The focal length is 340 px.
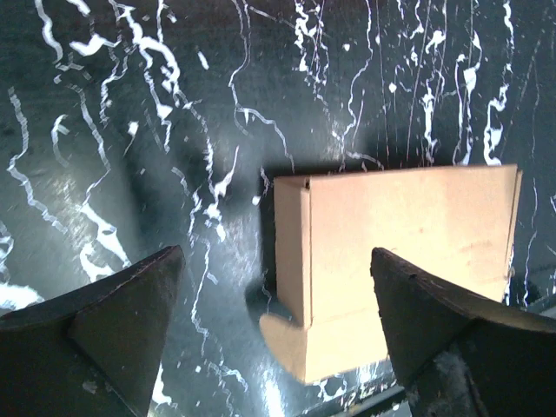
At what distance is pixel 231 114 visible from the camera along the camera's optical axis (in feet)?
0.722

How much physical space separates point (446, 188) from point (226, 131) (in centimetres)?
15.4

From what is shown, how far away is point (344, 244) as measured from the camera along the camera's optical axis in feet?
0.691

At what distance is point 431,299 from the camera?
0.090 meters

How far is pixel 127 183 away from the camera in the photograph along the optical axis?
0.206 m

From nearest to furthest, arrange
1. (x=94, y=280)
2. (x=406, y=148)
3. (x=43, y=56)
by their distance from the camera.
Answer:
(x=43, y=56) → (x=94, y=280) → (x=406, y=148)

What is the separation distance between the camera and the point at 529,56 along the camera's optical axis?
301mm

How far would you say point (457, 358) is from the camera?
77 millimetres

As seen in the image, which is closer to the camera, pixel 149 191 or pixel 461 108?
pixel 149 191

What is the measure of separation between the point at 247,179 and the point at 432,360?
168 millimetres

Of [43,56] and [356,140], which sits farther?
[356,140]

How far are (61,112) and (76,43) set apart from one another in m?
0.039

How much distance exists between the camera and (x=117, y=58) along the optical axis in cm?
19.1

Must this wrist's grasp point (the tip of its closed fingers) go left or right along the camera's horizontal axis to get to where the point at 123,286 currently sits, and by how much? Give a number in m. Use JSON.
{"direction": "left", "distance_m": 0.042}

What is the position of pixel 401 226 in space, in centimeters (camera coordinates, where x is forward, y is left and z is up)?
(22.4, -8.1, -1.0)

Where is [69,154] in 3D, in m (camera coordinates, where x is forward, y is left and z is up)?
(0.192, 0.120, 0.033)

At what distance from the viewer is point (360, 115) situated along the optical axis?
0.831 ft

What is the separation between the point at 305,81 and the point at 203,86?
0.070 m

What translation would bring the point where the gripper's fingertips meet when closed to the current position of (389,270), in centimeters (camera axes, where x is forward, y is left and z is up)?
(-2.4, -4.3, -0.2)

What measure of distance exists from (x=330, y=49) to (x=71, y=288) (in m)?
0.231

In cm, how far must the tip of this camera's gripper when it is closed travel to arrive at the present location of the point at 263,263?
10.4

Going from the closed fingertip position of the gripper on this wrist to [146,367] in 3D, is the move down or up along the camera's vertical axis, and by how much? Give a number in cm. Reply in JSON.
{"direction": "down", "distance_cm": 3.2}

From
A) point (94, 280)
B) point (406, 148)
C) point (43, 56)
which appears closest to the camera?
point (43, 56)

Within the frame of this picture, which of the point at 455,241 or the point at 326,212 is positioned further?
the point at 455,241

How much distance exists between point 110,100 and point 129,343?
0.494ft

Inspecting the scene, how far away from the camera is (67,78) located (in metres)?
0.185

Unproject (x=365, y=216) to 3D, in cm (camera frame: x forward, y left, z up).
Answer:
(21.2, -5.4, -0.3)
